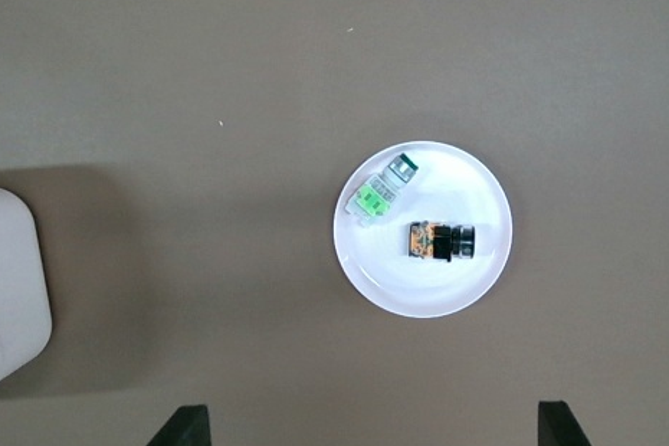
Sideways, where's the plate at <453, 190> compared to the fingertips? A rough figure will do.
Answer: right: 6 cm
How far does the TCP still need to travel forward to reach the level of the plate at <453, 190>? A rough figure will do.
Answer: 43 cm
